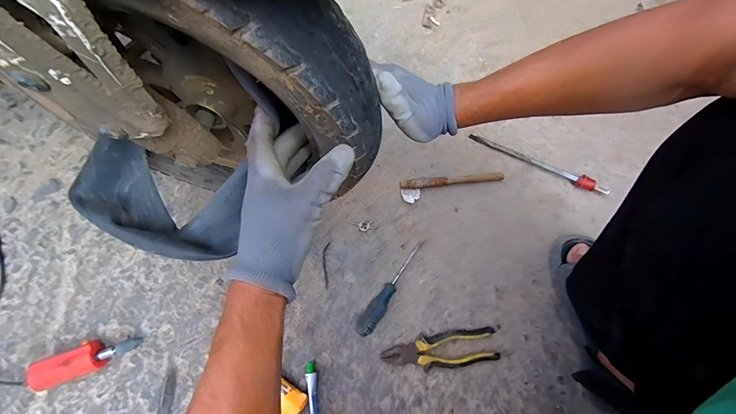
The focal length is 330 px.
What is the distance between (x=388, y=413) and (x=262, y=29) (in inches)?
21.52

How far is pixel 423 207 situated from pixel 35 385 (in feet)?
2.197

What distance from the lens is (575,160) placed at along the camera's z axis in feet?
2.094

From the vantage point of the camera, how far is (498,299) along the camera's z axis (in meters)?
0.565

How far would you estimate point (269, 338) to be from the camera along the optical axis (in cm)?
24.5

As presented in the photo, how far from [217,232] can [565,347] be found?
57.8cm

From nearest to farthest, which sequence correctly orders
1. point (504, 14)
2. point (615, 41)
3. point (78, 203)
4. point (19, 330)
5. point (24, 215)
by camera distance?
point (615, 41), point (78, 203), point (19, 330), point (24, 215), point (504, 14)

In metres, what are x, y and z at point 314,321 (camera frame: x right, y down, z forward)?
(-0.091, 0.193, 0.548)

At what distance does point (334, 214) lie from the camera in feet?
1.944

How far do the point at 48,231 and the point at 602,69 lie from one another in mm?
841

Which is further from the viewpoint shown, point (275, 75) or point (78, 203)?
point (78, 203)

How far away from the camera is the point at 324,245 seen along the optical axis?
0.583 meters

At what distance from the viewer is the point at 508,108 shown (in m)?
0.336

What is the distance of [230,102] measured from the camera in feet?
1.112

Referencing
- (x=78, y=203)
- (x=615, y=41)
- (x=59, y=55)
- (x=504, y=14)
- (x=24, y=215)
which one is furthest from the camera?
(x=504, y=14)

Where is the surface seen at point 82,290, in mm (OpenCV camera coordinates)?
(-486, 142, 555)

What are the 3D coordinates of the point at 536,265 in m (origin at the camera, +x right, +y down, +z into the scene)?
(0.302, 0.105, 0.583)

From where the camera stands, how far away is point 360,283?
0.567 meters

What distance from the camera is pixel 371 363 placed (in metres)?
0.537

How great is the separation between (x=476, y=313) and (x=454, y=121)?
35.4 cm

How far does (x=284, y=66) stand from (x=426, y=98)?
169 millimetres

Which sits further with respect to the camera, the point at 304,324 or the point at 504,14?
the point at 504,14

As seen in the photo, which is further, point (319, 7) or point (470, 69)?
point (470, 69)
